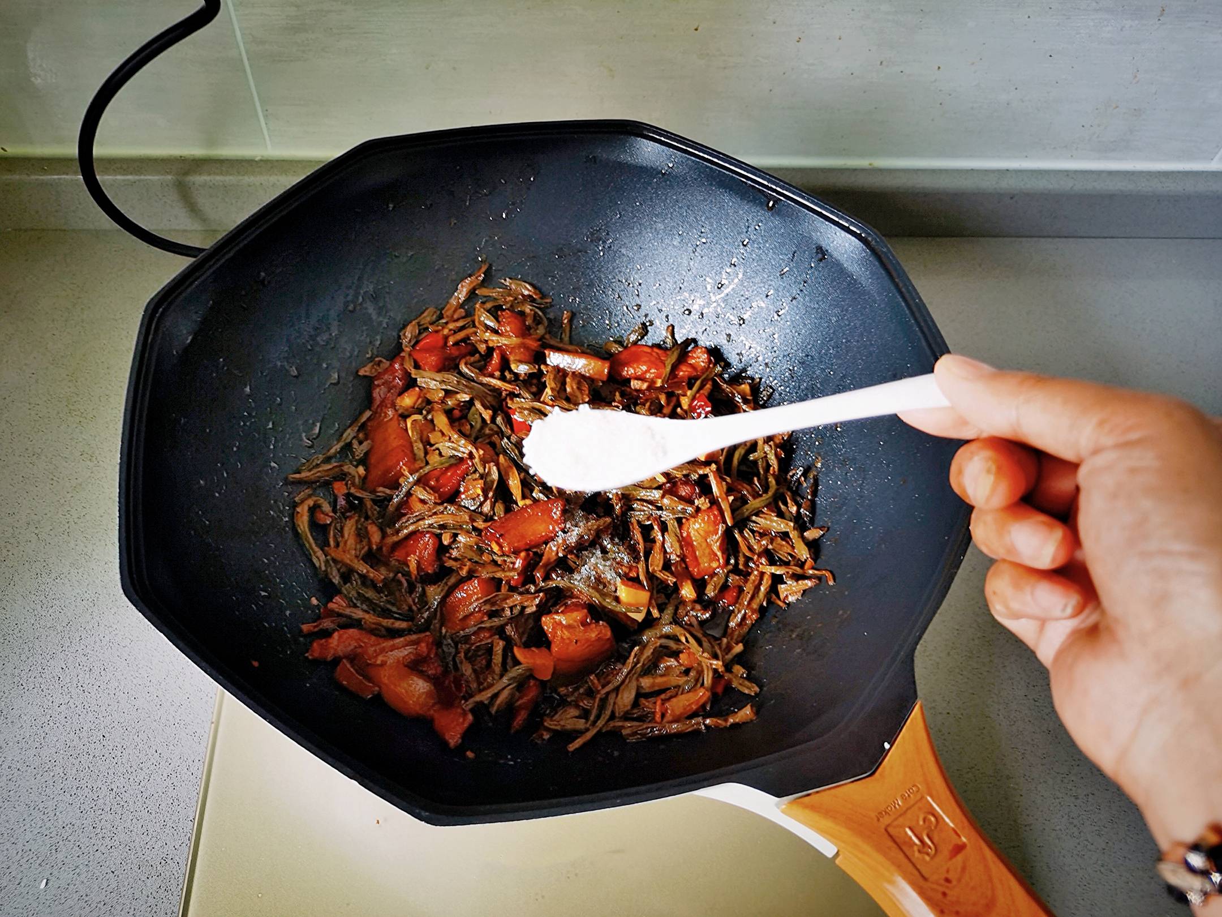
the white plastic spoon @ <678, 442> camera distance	0.366 meters
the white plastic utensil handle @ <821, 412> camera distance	0.332 meters
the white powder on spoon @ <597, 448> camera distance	0.376 meters
